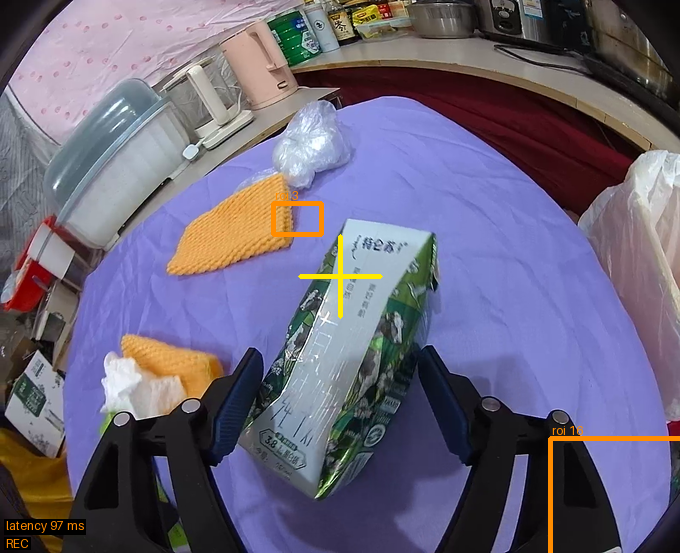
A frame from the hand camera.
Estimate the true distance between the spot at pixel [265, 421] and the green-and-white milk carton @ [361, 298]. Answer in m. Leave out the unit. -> 0.064
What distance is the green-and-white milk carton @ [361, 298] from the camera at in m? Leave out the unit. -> 0.106
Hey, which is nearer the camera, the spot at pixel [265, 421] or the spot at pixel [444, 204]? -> spot at pixel [265, 421]
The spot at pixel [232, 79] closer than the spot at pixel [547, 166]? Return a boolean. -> false
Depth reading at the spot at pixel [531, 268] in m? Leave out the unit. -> 0.133
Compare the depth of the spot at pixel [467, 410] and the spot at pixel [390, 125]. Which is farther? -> spot at pixel [390, 125]
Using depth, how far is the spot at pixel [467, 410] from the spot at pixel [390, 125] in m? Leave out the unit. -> 0.292
